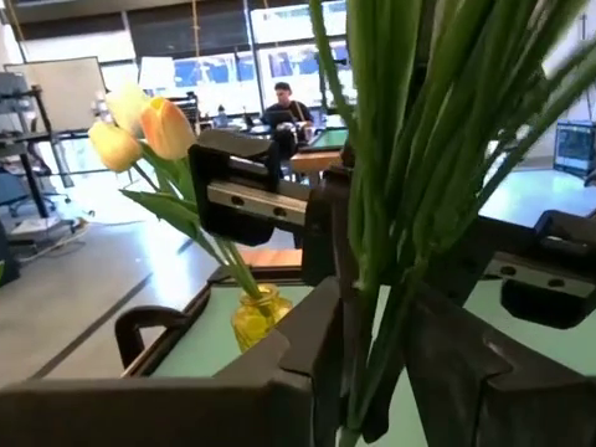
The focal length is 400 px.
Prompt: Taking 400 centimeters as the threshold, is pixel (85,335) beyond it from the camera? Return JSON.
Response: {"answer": false}

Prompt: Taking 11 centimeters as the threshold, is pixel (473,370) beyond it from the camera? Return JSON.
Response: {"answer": false}

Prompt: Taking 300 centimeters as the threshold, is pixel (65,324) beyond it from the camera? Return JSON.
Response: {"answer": false}

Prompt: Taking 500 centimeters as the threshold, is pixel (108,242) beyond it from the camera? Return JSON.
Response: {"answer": false}

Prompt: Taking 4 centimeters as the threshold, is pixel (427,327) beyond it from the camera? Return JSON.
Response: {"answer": true}

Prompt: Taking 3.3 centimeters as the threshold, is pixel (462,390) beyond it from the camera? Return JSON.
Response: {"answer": true}

